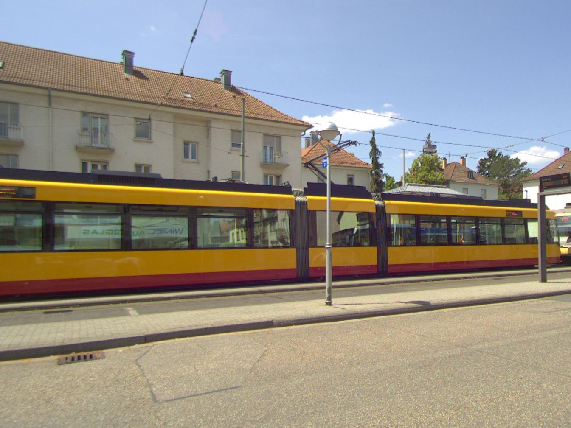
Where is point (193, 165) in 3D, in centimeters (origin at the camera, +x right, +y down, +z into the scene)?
(-643, -330, 3061)

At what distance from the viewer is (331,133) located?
29.3 ft

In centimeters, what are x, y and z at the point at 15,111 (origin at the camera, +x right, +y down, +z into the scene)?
(-1543, -564, 2589)

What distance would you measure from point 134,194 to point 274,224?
14.4 ft

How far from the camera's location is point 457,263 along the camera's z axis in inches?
686

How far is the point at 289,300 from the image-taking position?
28.8ft

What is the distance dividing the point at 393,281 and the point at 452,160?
221ft

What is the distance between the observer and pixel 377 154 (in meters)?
49.9

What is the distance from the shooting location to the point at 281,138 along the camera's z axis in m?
33.1

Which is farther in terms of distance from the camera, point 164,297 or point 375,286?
point 375,286

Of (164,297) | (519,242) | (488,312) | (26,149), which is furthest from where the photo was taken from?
(26,149)

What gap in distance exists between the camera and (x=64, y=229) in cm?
1130

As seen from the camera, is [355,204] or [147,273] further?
[355,204]

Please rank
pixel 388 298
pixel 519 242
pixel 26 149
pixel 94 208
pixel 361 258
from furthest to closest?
pixel 26 149 → pixel 519 242 → pixel 361 258 → pixel 94 208 → pixel 388 298

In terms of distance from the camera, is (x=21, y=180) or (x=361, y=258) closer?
(x=21, y=180)

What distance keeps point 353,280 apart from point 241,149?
15585 mm

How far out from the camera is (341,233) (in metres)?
17.9

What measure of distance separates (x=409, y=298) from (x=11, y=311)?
8226 mm

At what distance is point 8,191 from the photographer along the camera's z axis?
35.7 ft

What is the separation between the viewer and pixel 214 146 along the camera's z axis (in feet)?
101

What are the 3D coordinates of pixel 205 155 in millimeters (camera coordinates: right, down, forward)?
(-5681, -4053, 30970)

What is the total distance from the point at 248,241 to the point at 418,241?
7.44m

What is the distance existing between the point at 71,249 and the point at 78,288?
245 cm
